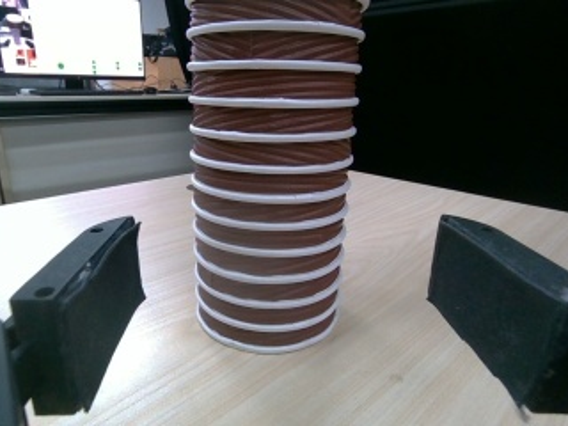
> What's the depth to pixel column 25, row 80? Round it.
about 1.5 m
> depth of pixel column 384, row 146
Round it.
about 0.8 m
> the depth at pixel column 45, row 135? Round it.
about 1.3 m
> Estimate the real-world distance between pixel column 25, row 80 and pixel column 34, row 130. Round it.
about 0.4 m
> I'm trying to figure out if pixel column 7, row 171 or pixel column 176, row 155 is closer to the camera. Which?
pixel column 7, row 171
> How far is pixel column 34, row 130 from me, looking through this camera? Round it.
about 1.2 m
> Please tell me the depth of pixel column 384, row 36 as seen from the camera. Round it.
about 0.8 m
